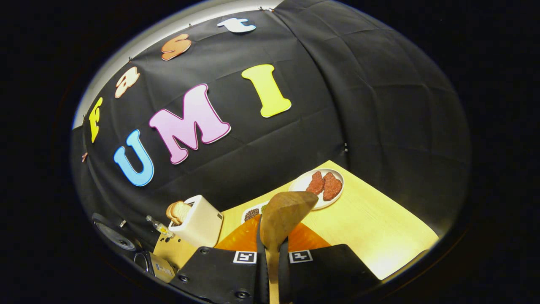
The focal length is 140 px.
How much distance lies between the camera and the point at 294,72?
2.023ft

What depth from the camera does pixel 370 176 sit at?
71.2 cm

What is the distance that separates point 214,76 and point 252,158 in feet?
1.679

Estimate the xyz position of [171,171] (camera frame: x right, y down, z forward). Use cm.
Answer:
(-50.6, 8.6, 54.4)

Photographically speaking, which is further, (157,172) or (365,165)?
(365,165)

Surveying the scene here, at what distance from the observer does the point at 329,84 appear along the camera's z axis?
0.658 meters

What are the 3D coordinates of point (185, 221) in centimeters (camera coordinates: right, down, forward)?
(-27.6, 24.2, 32.4)

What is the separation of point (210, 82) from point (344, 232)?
826mm

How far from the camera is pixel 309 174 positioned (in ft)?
1.745

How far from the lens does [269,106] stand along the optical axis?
0.625m

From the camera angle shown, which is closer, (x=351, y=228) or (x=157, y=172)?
(x=351, y=228)

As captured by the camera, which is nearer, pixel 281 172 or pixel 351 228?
pixel 351 228

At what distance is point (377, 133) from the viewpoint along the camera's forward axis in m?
0.558

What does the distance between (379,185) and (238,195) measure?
0.890m

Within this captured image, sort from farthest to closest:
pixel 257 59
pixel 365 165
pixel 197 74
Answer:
pixel 365 165 > pixel 257 59 > pixel 197 74

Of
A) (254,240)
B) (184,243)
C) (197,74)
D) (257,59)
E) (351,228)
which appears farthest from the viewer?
(257,59)

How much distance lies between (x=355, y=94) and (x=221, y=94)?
0.697 meters

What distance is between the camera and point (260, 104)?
2.001 feet

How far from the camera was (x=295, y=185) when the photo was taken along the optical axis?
1.675ft

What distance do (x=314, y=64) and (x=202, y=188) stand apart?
3.466ft

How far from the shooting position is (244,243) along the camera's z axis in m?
0.075

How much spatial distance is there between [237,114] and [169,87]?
1.352 feet

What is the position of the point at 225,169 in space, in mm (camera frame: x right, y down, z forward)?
(-218, 71, 626)
